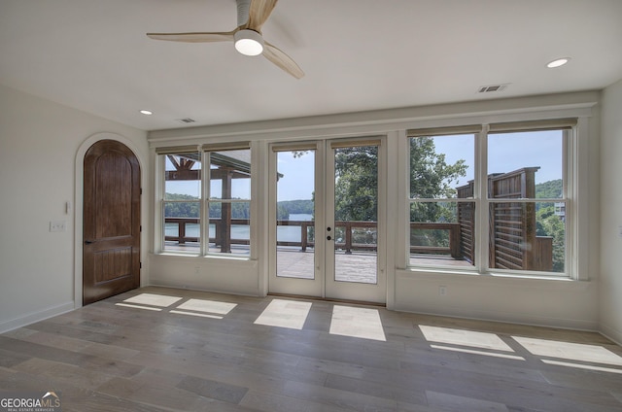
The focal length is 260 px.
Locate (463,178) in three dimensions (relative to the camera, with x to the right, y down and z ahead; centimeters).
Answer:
(196, -36, 338)

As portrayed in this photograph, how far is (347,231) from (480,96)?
228cm

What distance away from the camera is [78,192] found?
344 cm

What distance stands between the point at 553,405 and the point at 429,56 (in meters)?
2.75

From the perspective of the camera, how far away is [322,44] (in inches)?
80.7

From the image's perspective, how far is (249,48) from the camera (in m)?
1.71

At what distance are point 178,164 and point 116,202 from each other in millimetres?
1081

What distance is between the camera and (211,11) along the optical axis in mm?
1709

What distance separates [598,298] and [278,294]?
3.84m

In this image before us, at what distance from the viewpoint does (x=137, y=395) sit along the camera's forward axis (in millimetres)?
1881

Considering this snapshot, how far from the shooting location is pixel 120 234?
158 inches

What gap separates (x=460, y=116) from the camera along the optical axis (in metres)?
3.20

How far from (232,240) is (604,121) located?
4.85 meters

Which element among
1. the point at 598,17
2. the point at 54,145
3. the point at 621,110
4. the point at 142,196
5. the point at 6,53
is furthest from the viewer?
the point at 142,196

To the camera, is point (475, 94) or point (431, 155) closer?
point (475, 94)

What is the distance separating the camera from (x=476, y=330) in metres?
2.89

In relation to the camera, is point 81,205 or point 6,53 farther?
point 81,205

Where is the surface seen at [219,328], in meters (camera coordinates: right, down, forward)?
(-1.02, 1.36, 2.90)

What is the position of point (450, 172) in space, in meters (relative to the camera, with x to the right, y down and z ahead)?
(1.82, -0.44, 3.41)

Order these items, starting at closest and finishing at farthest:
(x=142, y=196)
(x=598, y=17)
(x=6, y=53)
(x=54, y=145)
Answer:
(x=598, y=17) < (x=6, y=53) < (x=54, y=145) < (x=142, y=196)

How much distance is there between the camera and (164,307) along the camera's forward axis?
3.49 m

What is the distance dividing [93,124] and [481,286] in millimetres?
5501

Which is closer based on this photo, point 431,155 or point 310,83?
point 310,83
